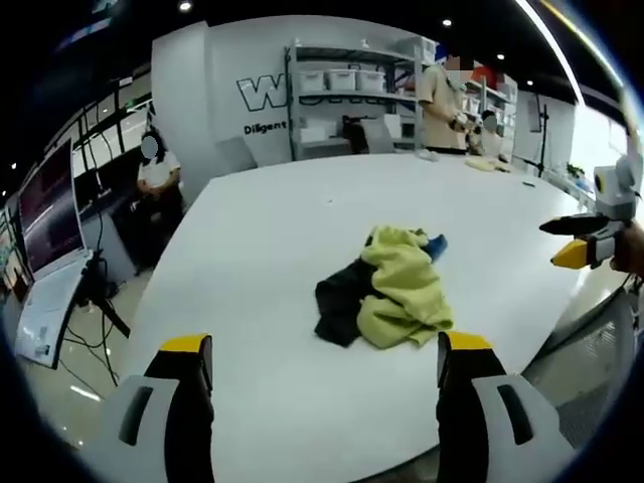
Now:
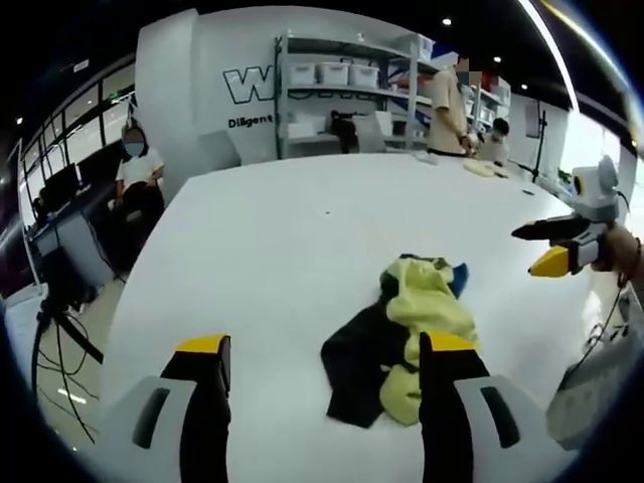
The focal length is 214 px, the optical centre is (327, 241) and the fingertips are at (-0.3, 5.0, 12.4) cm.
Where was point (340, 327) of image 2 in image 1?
[332, 275]
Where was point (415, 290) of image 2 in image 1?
[386, 242]
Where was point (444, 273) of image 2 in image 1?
[418, 237]
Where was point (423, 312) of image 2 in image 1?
[387, 252]
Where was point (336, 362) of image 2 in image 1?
[325, 295]
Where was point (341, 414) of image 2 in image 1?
[326, 335]
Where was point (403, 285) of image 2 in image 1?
[375, 239]
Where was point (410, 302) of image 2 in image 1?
[379, 248]
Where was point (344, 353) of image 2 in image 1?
[331, 290]
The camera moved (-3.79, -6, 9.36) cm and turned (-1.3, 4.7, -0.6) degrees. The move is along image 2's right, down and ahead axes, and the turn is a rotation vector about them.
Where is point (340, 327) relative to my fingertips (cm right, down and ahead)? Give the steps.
Same point in image 1: (332, 275)
Lens distortion: too large to triangulate
Estimated depth: about 25.7 cm
Right of the camera: about 1.7 cm
Down from the camera: about 11.0 cm
From the fingertips = (right, down, depth) - fingertips = (1.7, 11.0, 25.7) - (-0.3, 5.0, 12.4) = (2.0, 6.0, 13.3) cm
Between the fingers? no
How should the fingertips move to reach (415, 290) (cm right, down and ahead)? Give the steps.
Same point in image 1: (386, 242)
Lens distortion: too large to triangulate
Estimated depth: about 22.8 cm
Right of the camera: about 10.1 cm
Down from the camera: about 5.7 cm
From the fingertips = (right, down, depth) - fingertips = (10.1, 5.7, 22.8) - (-0.3, 5.0, 12.4) = (10.4, 0.7, 10.4) cm
Between the fingers? no
